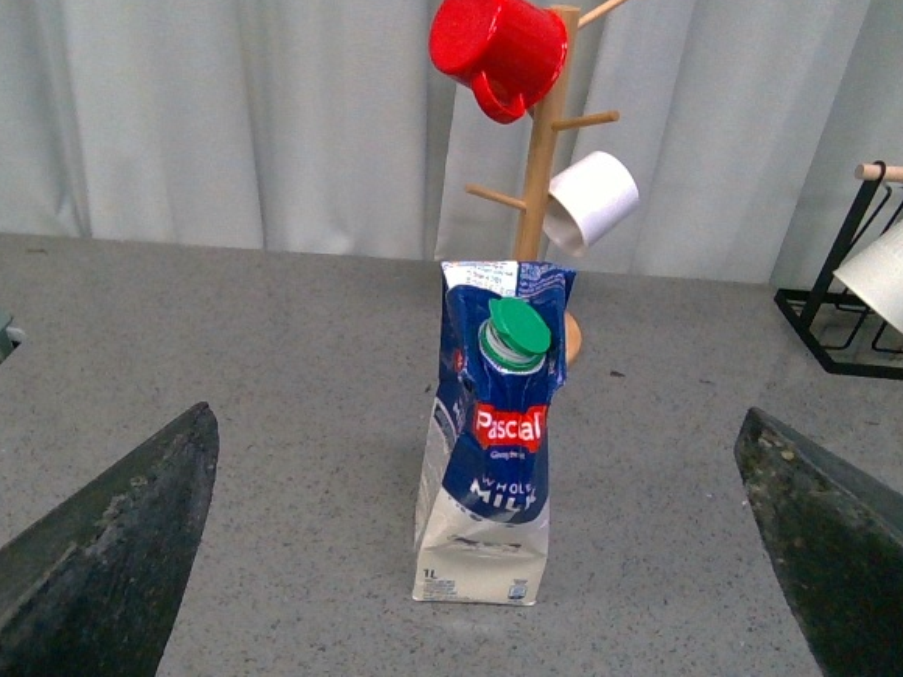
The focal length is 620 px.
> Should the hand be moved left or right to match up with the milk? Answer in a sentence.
I'd say right.
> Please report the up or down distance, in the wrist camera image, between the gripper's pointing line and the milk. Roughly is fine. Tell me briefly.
0.12 meters down in the tool frame.
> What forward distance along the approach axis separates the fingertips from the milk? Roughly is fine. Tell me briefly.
0.13 meters in the pointing direction.
